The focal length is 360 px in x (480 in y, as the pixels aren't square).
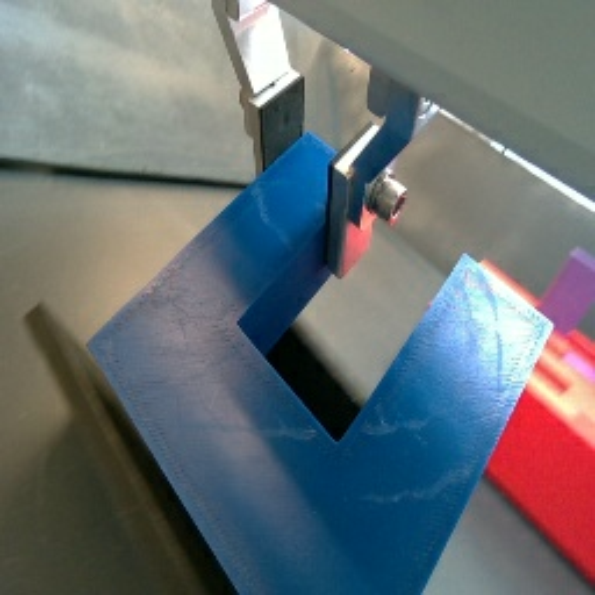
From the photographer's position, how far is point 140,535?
8.5 centimetres

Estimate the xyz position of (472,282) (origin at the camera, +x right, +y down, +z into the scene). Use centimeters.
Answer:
(8.4, -0.5, 16.7)

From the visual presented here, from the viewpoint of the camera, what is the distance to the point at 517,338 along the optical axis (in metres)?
0.15

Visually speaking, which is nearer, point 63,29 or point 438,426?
point 438,426

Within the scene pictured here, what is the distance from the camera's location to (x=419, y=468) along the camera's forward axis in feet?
0.43

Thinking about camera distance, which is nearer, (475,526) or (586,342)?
(475,526)

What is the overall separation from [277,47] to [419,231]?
401 mm

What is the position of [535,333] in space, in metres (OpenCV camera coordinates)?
(0.106, 0.012, 0.156)

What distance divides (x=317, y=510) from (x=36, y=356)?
0.12 meters

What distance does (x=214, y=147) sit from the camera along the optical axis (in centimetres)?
36.2

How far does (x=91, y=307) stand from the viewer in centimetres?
17.9

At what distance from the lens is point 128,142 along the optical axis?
0.29 m

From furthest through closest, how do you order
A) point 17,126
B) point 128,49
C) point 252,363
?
point 128,49, point 17,126, point 252,363

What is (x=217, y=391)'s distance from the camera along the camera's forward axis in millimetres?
147

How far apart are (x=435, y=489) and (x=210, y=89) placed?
345 mm

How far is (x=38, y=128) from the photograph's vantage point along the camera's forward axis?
23.5 cm

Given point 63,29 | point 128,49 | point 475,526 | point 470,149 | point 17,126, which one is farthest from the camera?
point 470,149

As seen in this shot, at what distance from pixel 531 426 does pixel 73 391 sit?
0.775ft

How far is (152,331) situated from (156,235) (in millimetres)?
107

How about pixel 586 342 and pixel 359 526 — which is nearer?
pixel 359 526

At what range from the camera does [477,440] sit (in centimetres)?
13.6

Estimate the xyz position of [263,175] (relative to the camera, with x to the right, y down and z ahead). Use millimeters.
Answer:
(-15, -50, 199)
